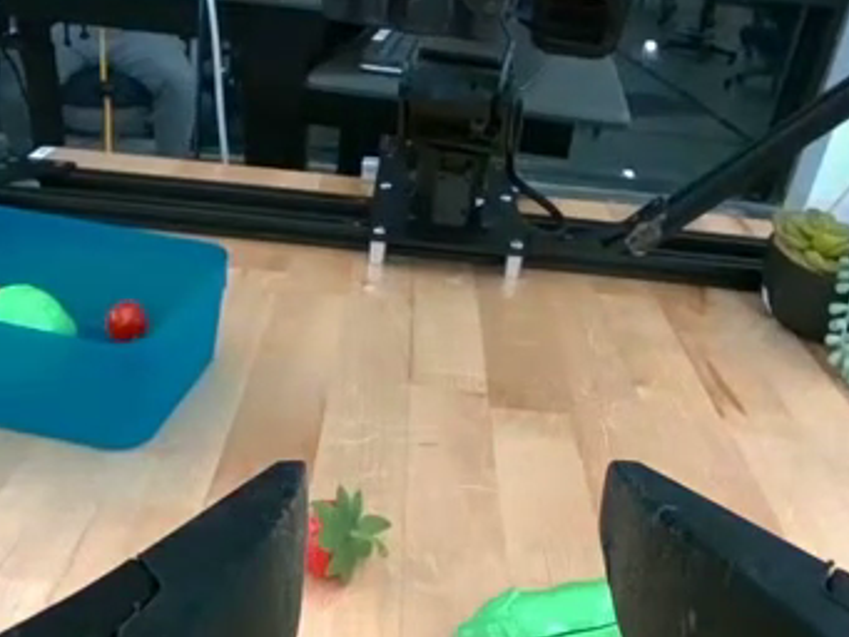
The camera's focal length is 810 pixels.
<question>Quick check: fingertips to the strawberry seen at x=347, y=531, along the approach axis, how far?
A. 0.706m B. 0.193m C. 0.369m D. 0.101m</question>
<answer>B</answer>
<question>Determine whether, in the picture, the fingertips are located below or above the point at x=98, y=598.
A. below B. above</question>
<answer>B</answer>
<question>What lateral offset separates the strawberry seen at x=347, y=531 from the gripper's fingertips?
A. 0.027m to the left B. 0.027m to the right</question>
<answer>A</answer>
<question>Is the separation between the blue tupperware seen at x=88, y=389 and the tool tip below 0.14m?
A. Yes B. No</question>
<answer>B</answer>
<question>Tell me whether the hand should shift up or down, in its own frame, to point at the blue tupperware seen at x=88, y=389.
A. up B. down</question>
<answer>B</answer>
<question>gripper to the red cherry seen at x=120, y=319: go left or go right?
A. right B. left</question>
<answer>B</answer>
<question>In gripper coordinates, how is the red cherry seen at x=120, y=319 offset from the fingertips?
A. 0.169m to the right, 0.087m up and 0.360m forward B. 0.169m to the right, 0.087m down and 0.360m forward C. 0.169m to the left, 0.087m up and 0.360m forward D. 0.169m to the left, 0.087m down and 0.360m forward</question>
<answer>D</answer>
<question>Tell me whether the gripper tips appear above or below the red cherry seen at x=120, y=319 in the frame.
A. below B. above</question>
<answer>A</answer>
